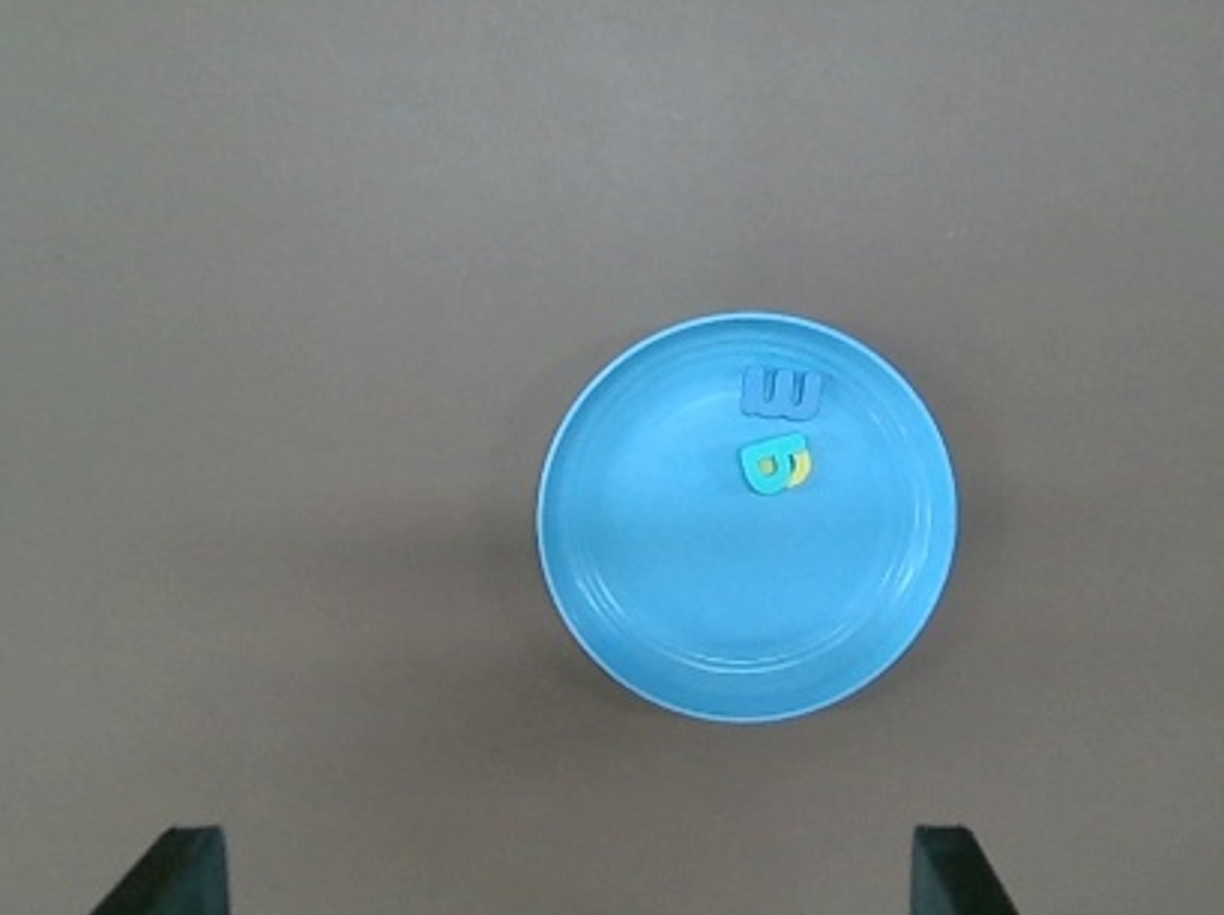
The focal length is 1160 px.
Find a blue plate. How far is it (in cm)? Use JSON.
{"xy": [746, 497], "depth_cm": 56.5}
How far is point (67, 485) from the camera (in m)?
0.570
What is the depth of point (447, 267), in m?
0.556
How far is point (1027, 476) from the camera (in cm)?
57.0
